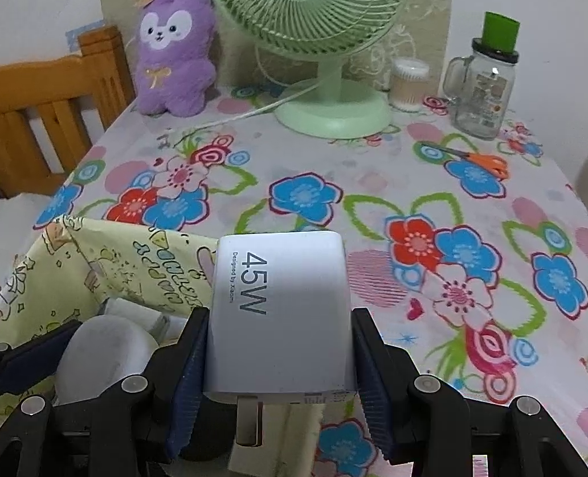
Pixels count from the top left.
Comparing how far pixel <110, 373> and pixel <162, 144> are from the camera, the nearer is pixel <110, 373>.
From pixel <110, 373> to pixel <457, 64> it is 563 mm.
The additional distance from the camera to pixel <217, 86>, beyond pixel <506, 147>, is 121 mm.
Looking through the camera, pixel <551, 152> is about 608 mm away.
Pixel <472, 287> is at a depth of 283 mm.
The camera sees pixel <457, 64> at a depth of 448 mm.
The direct distance between pixel <551, 152> and pixel <217, 86> works out to 712 mm.
